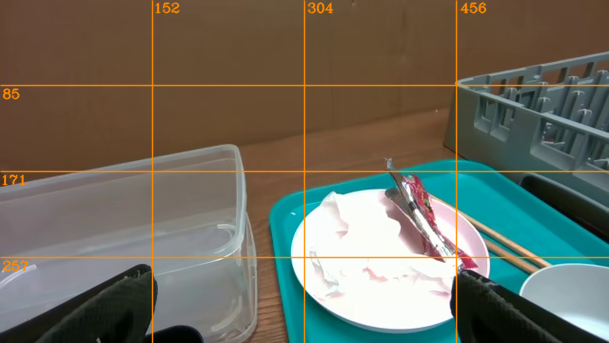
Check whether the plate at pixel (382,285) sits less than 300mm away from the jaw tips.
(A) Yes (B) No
(A)
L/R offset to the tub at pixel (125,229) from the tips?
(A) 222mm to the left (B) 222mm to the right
(A)
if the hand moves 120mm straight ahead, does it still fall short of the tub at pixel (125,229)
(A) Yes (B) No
(A)
